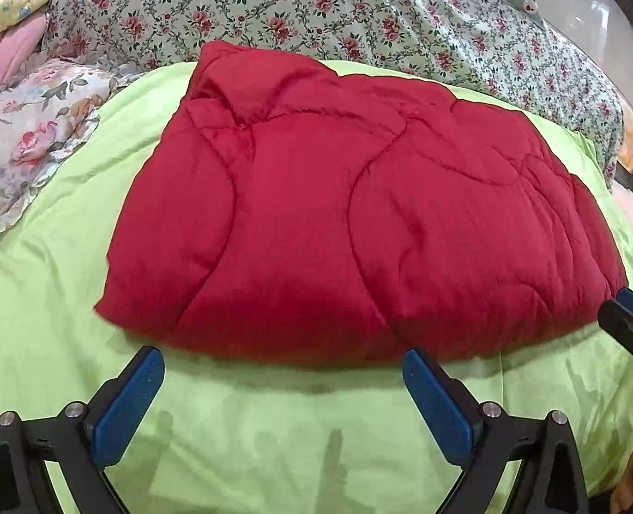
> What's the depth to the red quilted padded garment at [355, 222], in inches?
about 6 inches
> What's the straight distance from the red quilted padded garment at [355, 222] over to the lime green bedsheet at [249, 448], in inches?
about 6 inches
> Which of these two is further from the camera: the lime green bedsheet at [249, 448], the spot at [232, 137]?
the spot at [232, 137]
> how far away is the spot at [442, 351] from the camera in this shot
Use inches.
about 7 inches
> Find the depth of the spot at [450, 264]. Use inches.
about 6 inches
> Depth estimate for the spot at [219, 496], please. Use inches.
about 5 inches
